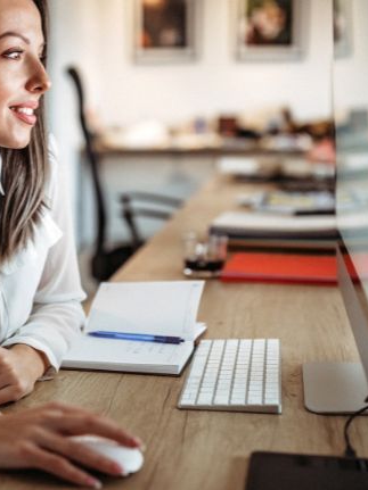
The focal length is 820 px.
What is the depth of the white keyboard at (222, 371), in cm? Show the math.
Edge pixels: (178, 399), (281, 399)
Real span across the view: about 12.6 cm
Span in pixels = 281 - 178 = 103 px
Distance from the camera = focal length * real span / span in pixels = 820 * 12.6 / 103 = 100.3 cm
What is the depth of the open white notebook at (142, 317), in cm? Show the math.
Edge pixels: (61, 366), (204, 282)
Real span across the view: about 24.1 cm
Span in pixels = sqrt((204 - 61)^2 + (366 - 282)^2) = 166 px
Distance from the camera = focal length * real span / span in pixels = 820 * 24.1 / 166 = 119.0 cm
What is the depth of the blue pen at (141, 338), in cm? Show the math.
Edge pixels: (87, 334), (184, 341)
Real span across the view: about 13.9 cm
Span in pixels = sqrt((184 - 87)^2 + (341 - 334)^2) = 97 px
Distance from the camera = focal length * real span / span in pixels = 820 * 13.9 / 97 = 117.5 cm
